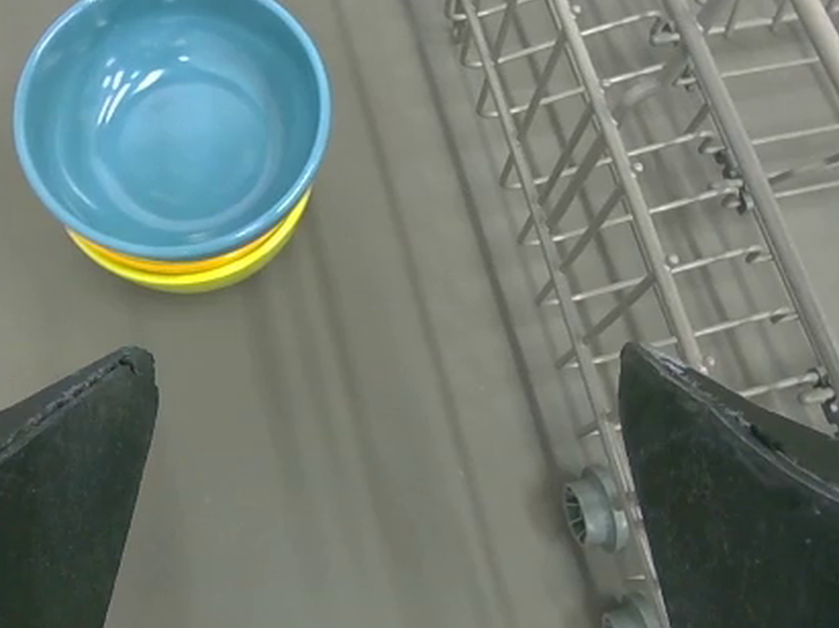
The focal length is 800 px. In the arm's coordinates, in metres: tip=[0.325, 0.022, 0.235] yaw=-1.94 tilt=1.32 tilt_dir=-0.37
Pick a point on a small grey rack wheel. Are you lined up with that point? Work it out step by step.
Small grey rack wheel: pixel (593, 506)
Where the gripper would land if lowered straight down: (378, 521)
Error right in the picture ~ 0.089 m
Error up in the picture ~ 0.005 m
Picture right, in the arm's axes = (cos(yaw), sin(yaw)) = (cos(-1.94), sin(-1.94)) = (-0.361, -0.933)
Picture up, in the arm's axes = (-sin(yaw), cos(yaw)) = (0.933, -0.361)
Move = error right * picture right + error up * picture up = 0.089 * (-0.361, -0.933) + 0.005 * (0.933, -0.361) = (-0.027, -0.085) m
Target = tip + move = (0.325, 0.022) + (-0.027, -0.085) = (0.298, -0.063) m
Length of the move = sqrt((-0.027)**2 + (-0.085)**2) = 0.089 m
Lined up (within 0.02 m)? 0.089 >= 0.02, so no
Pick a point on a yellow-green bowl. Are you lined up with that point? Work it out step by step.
Yellow-green bowl: pixel (152, 266)
Where the gripper would land if lowered straight down: (378, 521)
Error right in the picture ~ -0.086 m
Error up in the picture ~ 0.080 m
Picture right, in the arm's axes = (cos(yaw), sin(yaw)) = (cos(-1.94), sin(-1.94)) = (-0.361, -0.933)
Picture up, in the arm's axes = (-sin(yaw), cos(yaw)) = (0.933, -0.361)
Move = error right * picture right + error up * picture up = -0.086 * (-0.361, -0.933) + 0.080 * (0.933, -0.361) = (0.106, 0.051) m
Target = tip + move = (0.325, 0.022) + (0.106, 0.051) = (0.431, 0.073) m
Length of the move = sqrt(0.106**2 + 0.051**2) = 0.118 m
Lined up (within 0.02 m)? 0.118 >= 0.02, so no
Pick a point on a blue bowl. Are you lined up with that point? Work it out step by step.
Blue bowl: pixel (174, 98)
Where the gripper would land if lowered straight down: (378, 521)
Error right in the picture ~ -0.086 m
Error up in the picture ~ 0.159 m
Picture right, in the arm's axes = (cos(yaw), sin(yaw)) = (cos(-1.94), sin(-1.94)) = (-0.361, -0.933)
Picture up, in the arm's axes = (-sin(yaw), cos(yaw)) = (0.933, -0.361)
Move = error right * picture right + error up * picture up = -0.086 * (-0.361, -0.933) + 0.159 * (0.933, -0.361) = (0.179, 0.023) m
Target = tip + move = (0.325, 0.022) + (0.179, 0.023) = (0.504, 0.045) m
Length of the move = sqrt(0.179**2 + 0.023**2) = 0.180 m
Lined up (within 0.02 m)? 0.180 >= 0.02, so no
